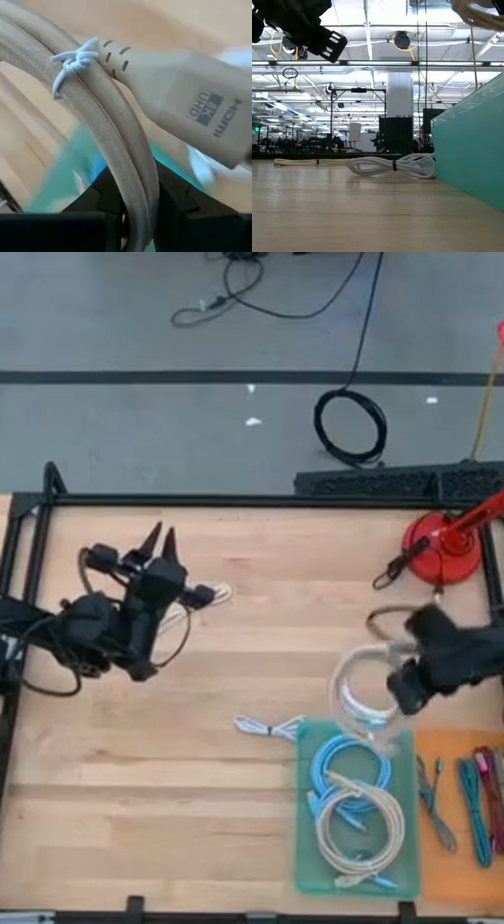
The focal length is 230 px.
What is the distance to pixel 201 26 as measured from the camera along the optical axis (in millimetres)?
290

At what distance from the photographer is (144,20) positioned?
327mm

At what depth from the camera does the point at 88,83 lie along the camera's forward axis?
0.07 metres

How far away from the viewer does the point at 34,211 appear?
1.373ft

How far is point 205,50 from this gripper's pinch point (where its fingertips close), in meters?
0.23

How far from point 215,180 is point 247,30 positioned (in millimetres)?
178

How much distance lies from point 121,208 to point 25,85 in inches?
17.41

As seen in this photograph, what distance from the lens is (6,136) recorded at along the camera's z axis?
1.542 ft

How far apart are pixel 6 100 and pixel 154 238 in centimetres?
48.9

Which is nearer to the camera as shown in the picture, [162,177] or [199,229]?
[199,229]

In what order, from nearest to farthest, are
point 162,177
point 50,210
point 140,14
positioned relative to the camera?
1. point 162,177
2. point 140,14
3. point 50,210

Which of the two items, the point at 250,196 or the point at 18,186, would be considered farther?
the point at 18,186

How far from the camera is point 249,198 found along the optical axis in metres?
0.26

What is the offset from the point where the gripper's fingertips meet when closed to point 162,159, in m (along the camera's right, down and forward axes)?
(0.047, 0.027, 0.202)

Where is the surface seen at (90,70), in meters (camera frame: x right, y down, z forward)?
(-0.011, -0.017, 0.067)

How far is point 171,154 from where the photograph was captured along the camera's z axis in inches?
11.91

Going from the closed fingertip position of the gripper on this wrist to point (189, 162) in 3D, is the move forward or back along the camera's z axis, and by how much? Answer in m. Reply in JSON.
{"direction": "forward", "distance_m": 0.181}

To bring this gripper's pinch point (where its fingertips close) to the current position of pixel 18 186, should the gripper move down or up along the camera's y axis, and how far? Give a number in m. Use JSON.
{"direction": "down", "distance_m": 0.105}

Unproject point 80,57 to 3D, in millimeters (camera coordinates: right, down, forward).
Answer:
(-14, -21, 66)

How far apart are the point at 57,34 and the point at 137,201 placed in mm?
58

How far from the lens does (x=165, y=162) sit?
1.013 feet

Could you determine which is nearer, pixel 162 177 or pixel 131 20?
pixel 162 177

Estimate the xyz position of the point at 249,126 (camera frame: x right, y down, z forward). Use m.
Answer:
(0.033, 0.000, 0.063)

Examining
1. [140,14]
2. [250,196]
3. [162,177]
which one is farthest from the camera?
[140,14]

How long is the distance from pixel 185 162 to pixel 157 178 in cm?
22.9

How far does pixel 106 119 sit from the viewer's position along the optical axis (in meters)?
0.07
